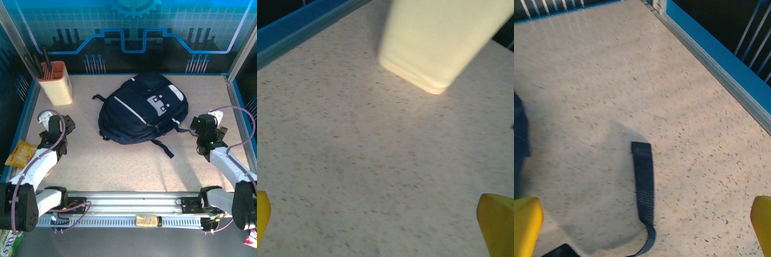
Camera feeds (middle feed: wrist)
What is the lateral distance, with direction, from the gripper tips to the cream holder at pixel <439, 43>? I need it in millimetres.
right by 77
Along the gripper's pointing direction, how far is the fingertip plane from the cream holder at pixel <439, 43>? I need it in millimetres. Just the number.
195
